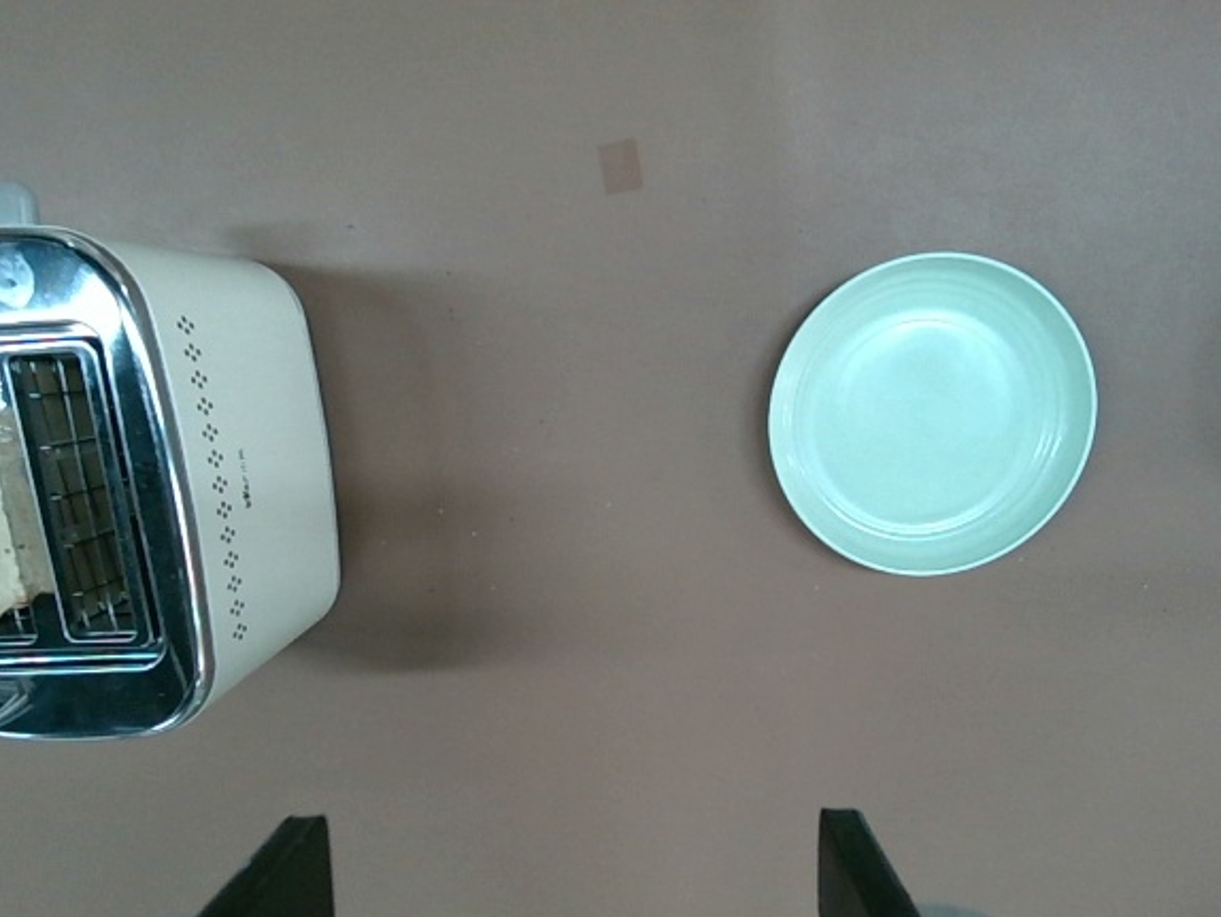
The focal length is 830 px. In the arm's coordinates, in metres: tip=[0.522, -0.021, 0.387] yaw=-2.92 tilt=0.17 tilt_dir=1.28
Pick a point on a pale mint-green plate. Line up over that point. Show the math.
Pale mint-green plate: pixel (934, 413)
Spot straight below the gripper: (664, 475)
Offset right in the picture: about 0.172 m
Offset up in the picture: about 0.040 m
Picture right, in the arm's axes = (cos(yaw), sin(yaw)) = (cos(-2.92), sin(-2.92)) = (-0.976, -0.220)
Picture up, in the arm's axes = (-sin(yaw), cos(yaw)) = (0.220, -0.976)
Move = offset right * picture right + offset up * picture up = 0.172 * (-0.976, -0.220) + 0.040 * (0.220, -0.976) = (-0.159, -0.077) m
New position = tip + move = (0.522, -0.021) + (-0.159, -0.077) = (0.363, -0.098) m
Distance to move = sqrt((-0.159)^2 + (-0.077)^2) = 0.177 m
Already lined up (within 0.02 m)? 0.177 >= 0.02, so no
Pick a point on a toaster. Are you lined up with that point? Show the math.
Toaster: pixel (149, 377)
Spot straight below the gripper: (664, 475)
Offset right in the picture: about -0.227 m
Offset up in the picture: about 0.079 m
Picture right, in the arm's axes = (cos(yaw), sin(yaw)) = (cos(-2.92), sin(-2.92)) = (-0.976, -0.220)
Picture up, in the arm's axes = (-sin(yaw), cos(yaw)) = (0.220, -0.976)
Move = offset right * picture right + offset up * picture up = -0.227 * (-0.976, -0.220) + 0.079 * (0.220, -0.976) = (0.239, -0.027) m
New position = tip + move = (0.522, -0.021) + (0.239, -0.027) = (0.761, -0.048) m
Distance to move = sqrt(0.239^2 + (-0.027)^2) = 0.241 m
Lined up (within 0.02 m)? 0.241 >= 0.02, so no
